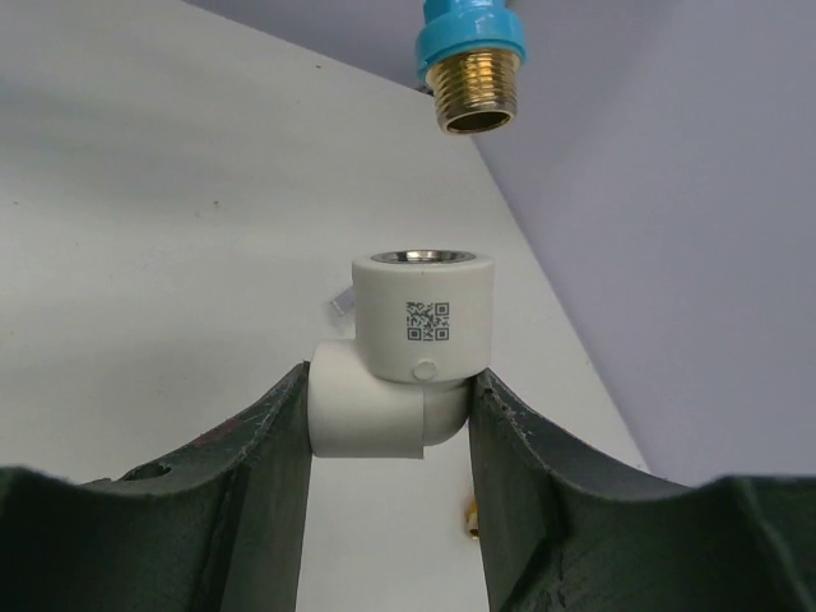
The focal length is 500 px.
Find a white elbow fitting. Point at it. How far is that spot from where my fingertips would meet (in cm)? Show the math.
Where the fingertips would meet: at (395, 378), depth ≈ 14.9 cm
White elbow fitting: at (389, 389), depth ≈ 12.6 cm
Forward = object depth - fingertip depth = 12.6 - 14.9 = -2.3 cm
Right of the fingertips ≈ -0.1 cm
Down from the fingertips ≈ 0.0 cm
Total distance = √(forward² + right² + down²) = √((-2.3)² + (-0.1)² + 0.0²) = 2.3 cm
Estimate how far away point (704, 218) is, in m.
0.597
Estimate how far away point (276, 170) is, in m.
0.503
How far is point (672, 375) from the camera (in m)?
0.630
